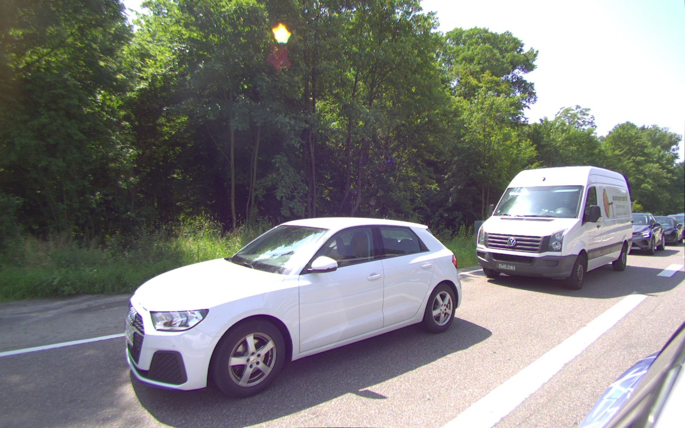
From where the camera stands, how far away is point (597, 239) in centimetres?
766

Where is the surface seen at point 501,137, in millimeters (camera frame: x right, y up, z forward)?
(12505, 5344, 27031)

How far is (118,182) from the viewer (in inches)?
455

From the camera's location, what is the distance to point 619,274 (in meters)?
8.71

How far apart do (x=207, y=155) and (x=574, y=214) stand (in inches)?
596

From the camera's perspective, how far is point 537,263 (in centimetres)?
687

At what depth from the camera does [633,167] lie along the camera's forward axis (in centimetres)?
4595

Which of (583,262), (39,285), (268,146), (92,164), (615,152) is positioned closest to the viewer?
(39,285)

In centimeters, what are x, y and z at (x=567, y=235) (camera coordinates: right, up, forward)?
(436, -47, 674)

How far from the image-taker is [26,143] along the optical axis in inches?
328

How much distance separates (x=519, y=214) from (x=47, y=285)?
9283mm

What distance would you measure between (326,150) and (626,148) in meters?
46.3

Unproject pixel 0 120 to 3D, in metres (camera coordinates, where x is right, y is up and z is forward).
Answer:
(-7.82, 2.00, 8.22)

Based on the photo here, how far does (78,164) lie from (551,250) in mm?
13853

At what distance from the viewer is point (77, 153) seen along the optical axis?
9837mm

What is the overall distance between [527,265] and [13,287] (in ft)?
30.3

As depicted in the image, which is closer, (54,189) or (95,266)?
(95,266)

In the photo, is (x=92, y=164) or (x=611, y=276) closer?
(x=611, y=276)

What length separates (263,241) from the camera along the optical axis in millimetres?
4406

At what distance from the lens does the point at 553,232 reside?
22.4 feet

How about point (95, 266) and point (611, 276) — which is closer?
point (95, 266)

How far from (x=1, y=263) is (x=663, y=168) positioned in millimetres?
90743

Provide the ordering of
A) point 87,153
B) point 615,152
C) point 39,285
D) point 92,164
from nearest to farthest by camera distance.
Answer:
1. point 39,285
2. point 87,153
3. point 92,164
4. point 615,152
